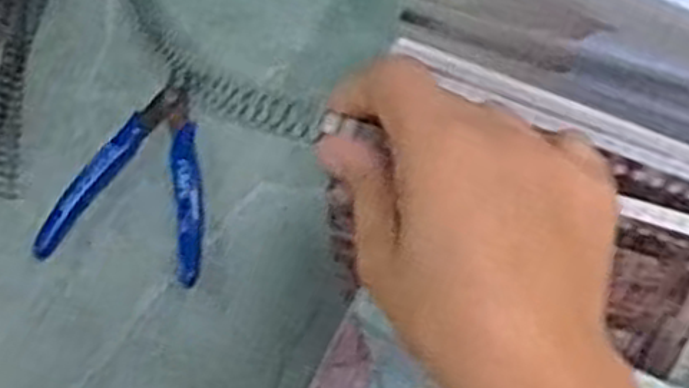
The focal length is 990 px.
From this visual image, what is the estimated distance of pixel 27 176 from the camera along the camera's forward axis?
561 millimetres

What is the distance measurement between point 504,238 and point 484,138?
1.17 inches

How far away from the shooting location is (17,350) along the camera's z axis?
516 millimetres

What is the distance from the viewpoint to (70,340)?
516 mm

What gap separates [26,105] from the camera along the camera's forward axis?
579mm

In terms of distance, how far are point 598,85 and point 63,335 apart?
0.299m

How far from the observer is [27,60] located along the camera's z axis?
589 mm

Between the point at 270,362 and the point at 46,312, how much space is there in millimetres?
122

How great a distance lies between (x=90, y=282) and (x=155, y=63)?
131mm

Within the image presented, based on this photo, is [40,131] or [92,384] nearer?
[92,384]

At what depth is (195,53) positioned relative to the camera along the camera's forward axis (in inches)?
22.45

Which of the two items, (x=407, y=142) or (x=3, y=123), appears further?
(x=3, y=123)

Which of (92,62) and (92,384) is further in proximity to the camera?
(92,62)

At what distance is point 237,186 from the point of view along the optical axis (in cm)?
53.6

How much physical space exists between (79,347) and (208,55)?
175 mm

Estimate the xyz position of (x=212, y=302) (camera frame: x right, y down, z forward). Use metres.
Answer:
(-0.067, 0.056, 0.514)

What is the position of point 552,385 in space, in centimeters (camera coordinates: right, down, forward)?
(5.7, 5.2, 26.6)

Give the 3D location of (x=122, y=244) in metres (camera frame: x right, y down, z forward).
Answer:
(-0.116, 0.027, 0.530)

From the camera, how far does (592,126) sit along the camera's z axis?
335mm

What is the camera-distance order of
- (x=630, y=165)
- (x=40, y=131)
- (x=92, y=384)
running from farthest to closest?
(x=40, y=131), (x=92, y=384), (x=630, y=165)

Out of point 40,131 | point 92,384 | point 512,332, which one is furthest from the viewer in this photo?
point 40,131

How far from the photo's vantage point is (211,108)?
554 mm

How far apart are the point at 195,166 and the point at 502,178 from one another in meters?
0.293
